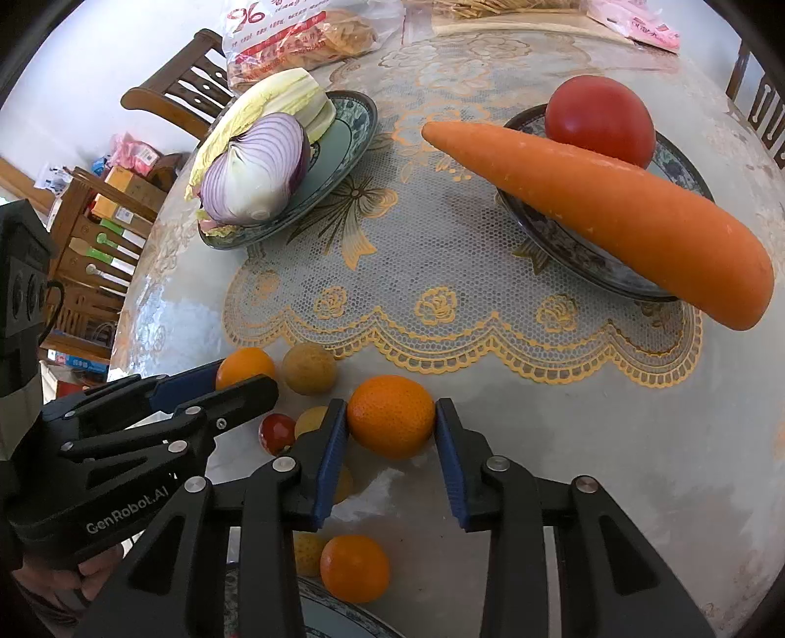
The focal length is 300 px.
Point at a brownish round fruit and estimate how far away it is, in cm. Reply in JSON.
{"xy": [309, 368], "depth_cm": 13.3}
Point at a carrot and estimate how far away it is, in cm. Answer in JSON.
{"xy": [614, 211], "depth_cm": 8.1}
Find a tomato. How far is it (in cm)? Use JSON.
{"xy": [599, 120], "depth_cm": 9.2}
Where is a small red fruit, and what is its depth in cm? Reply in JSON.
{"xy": [277, 432], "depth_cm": 13.3}
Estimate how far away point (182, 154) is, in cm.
108.7
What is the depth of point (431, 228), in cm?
15.9
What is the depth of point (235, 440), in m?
0.163
